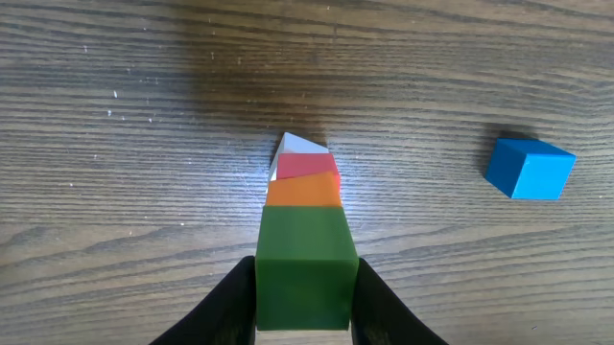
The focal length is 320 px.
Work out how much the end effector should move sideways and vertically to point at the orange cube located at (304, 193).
0.0 inches left, 0.7 inches up.
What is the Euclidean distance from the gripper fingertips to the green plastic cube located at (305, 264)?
0.9 inches.
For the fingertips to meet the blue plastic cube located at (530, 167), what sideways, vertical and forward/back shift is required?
4.4 inches right, 0.2 inches up, 2.7 inches forward.
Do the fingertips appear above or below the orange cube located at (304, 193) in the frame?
Below.
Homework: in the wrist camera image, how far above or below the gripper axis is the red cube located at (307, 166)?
0.6 inches up.
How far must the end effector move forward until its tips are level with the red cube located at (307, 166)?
1.8 inches.
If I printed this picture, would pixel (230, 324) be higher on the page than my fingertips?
No.
